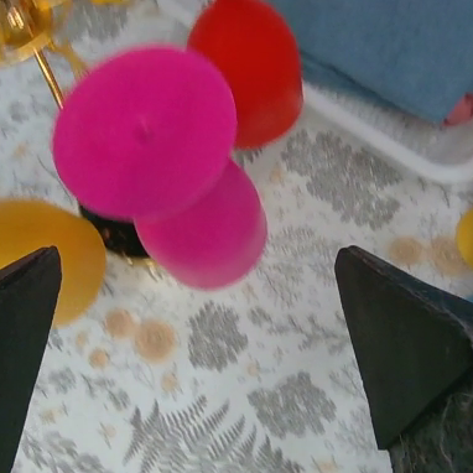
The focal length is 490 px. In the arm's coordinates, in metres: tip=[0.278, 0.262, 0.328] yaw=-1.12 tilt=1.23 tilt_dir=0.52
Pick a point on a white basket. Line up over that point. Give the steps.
White basket: pixel (446, 165)
Going straight down, the gripper lands at: (266, 336)
Error right in the image ~ 0.152 m
Error up in the image ~ 0.122 m
Image right, in the arm's axes = (cos(yaw), sin(yaw)) = (cos(-1.12), sin(-1.12)) = (0.436, -0.900)
Image up, in the arm's axes = (-sin(yaw), cos(yaw)) = (0.900, 0.436)
Move = error right * image right + error up * image up = 0.152 * (0.436, -0.900) + 0.122 * (0.900, 0.436) = (0.176, -0.084) m
Goal = tip + move = (0.278, 0.262) + (0.176, -0.084) = (0.454, 0.178) m
Distance to move = sqrt(0.176**2 + (-0.084)**2) = 0.195 m
Lined up before the move (within 0.02 m)? 0.195 >= 0.02, so no
